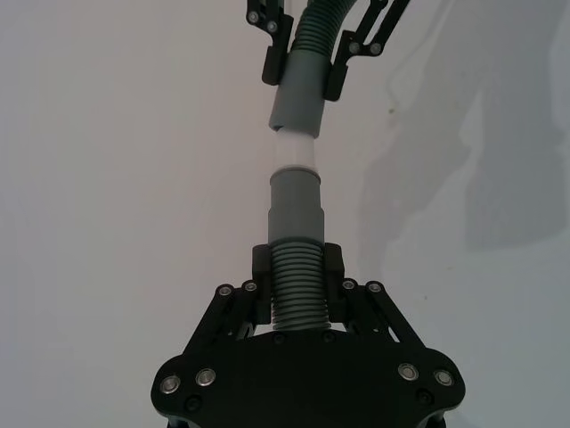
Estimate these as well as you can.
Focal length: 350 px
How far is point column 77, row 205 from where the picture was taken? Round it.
I'd estimate 41 cm.
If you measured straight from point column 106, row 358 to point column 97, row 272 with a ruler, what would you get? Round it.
Estimated: 10 cm.
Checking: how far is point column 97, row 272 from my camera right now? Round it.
Point column 97, row 272 sits about 40 cm away.
